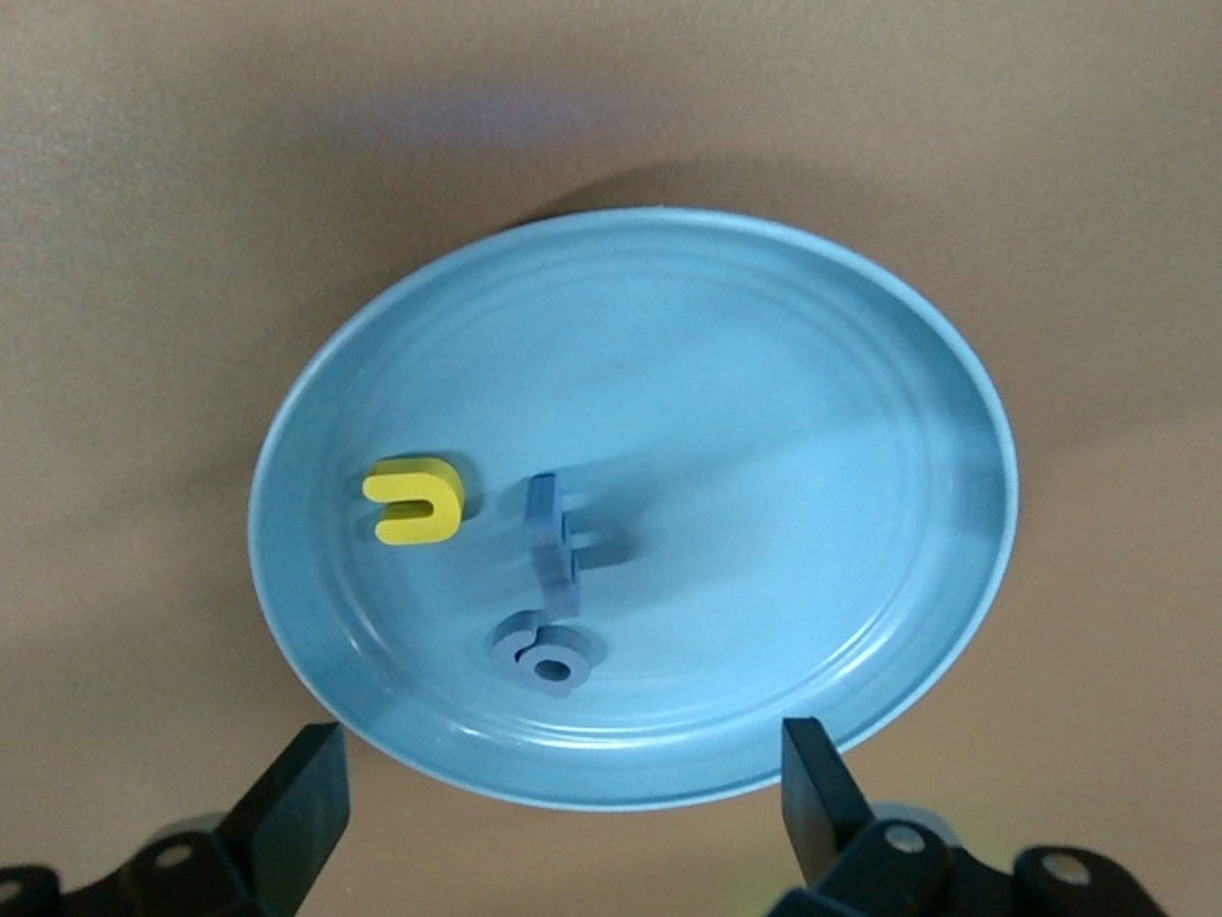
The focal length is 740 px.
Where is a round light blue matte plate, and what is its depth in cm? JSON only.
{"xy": [915, 381], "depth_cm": 18.1}
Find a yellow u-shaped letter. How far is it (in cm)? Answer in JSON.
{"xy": [415, 503], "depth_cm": 19.9}
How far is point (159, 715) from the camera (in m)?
0.25
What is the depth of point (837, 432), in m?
0.20
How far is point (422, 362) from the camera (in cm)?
17.8
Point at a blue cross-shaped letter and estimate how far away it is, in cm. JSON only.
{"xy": [556, 543], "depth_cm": 19.8}
